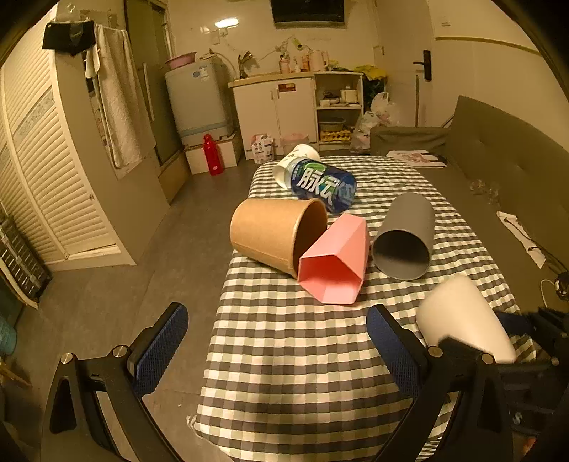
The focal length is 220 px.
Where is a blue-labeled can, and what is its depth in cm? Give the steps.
Pixel: (313, 178)
Edge pixels: (291, 175), (354, 197)
Apparent size = sqrt((354 - 291)^2 + (197 - 175)^2) = 67 px
Real size ≈ 10.9 cm
Depth = focal length * real size / apparent size = 220 * 10.9 / 67 = 35.8 cm
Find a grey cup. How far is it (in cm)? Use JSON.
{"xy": [402, 249], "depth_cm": 25.2}
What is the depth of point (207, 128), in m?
1.706
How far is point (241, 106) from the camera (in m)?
1.682
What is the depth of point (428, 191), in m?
0.364
